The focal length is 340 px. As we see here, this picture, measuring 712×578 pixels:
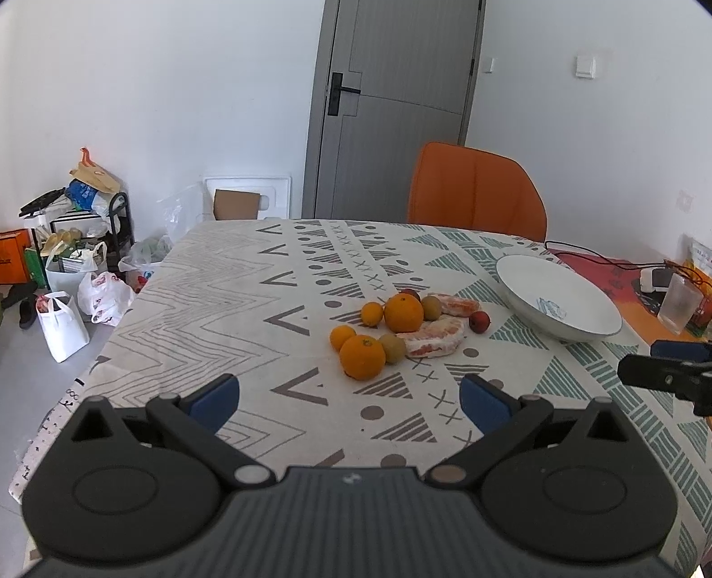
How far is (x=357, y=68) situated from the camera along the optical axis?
1415mm

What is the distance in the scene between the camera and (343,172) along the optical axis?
5.546ft

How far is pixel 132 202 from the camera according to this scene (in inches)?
58.33

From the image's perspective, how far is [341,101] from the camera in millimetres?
1496

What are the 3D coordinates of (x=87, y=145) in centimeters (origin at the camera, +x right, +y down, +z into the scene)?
(-144.1, -79.0, 123.5)

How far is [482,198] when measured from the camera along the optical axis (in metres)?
0.908

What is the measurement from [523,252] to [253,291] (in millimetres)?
510

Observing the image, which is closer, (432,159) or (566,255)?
(566,255)

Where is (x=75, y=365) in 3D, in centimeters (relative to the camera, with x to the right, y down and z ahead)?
(-116.6, 30.7, 99.7)

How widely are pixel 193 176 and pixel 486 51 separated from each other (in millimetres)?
1714

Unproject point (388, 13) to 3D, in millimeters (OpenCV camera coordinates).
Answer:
(171, -1414, 1273)

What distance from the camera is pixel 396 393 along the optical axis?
26.5cm

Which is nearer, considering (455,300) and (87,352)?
(455,300)

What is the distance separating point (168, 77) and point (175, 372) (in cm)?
167.5

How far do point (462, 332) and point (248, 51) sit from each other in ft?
5.400

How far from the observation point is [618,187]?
0.804 meters

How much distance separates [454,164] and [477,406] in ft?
2.834

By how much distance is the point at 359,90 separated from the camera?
58.35 inches

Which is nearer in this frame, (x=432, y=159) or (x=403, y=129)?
(x=432, y=159)

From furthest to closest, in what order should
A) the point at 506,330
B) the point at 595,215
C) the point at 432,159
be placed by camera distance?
the point at 595,215, the point at 432,159, the point at 506,330

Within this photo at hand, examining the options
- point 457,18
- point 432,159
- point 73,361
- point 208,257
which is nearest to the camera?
point 208,257

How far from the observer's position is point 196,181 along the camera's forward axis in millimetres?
1537

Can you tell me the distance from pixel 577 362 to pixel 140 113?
191.6 centimetres
